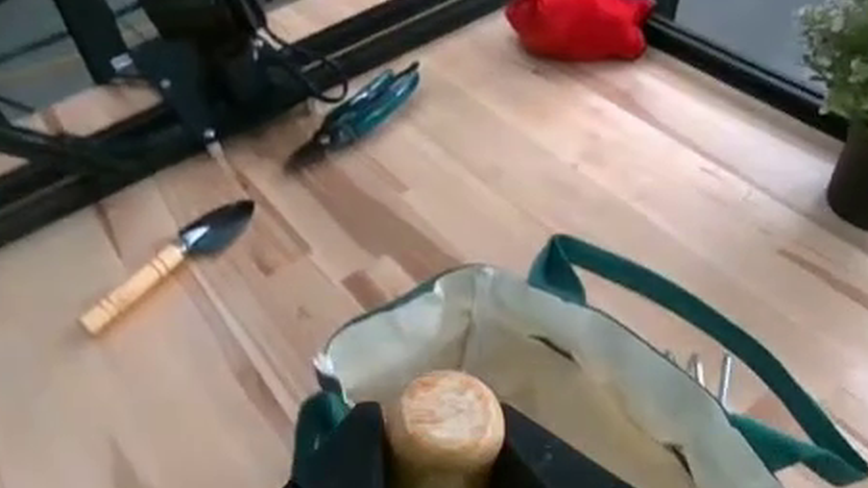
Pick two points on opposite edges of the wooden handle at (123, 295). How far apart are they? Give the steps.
Actual size ≈ 9.4 cm
Edges: (87, 327), (181, 248)
Apparent size = √((181 - 87)² + (327 - 248)²) = 123 px
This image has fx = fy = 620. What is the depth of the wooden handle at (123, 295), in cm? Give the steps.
Depth = focal length · actual size / apparent size = 620 · 9.4 / 123 = 47.4 cm
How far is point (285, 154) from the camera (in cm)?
57.9
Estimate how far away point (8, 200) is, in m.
0.558
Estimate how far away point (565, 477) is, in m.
0.075
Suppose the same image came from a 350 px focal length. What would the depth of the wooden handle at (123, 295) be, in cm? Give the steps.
Depth = focal length · actual size / apparent size = 350 · 9.4 / 123 = 26.7 cm
